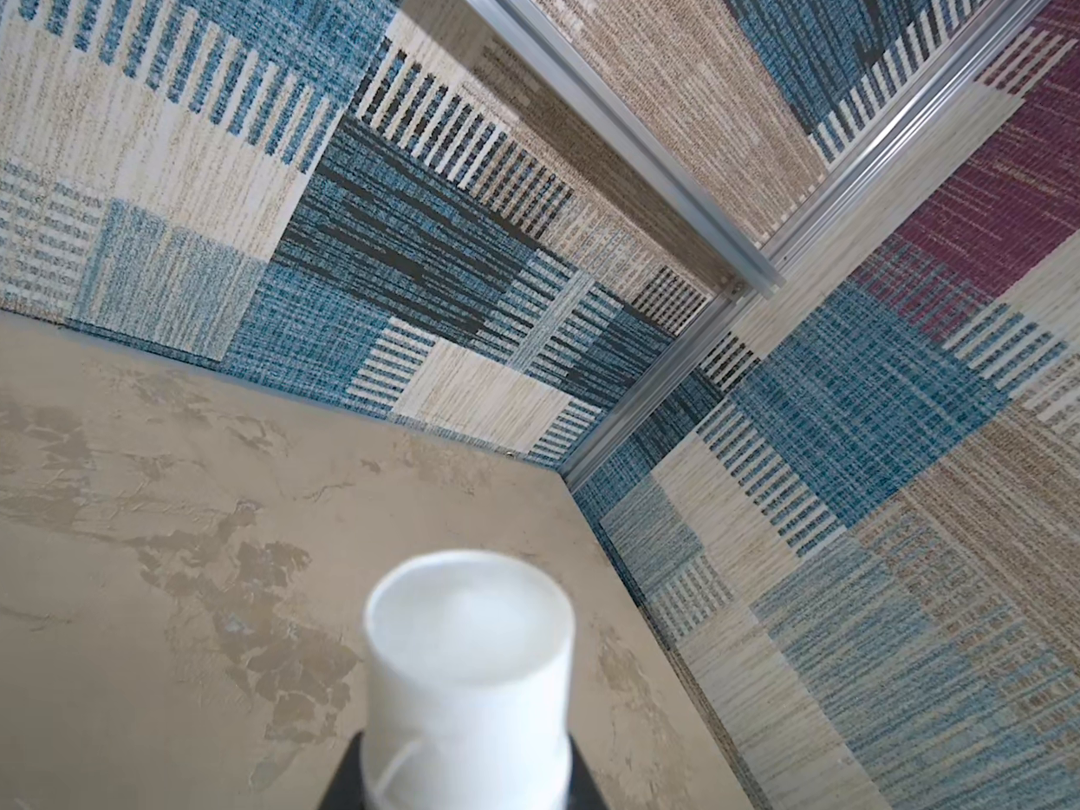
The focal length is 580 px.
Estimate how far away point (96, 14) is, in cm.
38.2
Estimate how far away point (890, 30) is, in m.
0.608
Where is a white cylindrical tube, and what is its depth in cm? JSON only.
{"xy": [465, 756], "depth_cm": 5.9}
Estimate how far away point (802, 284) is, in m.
0.746
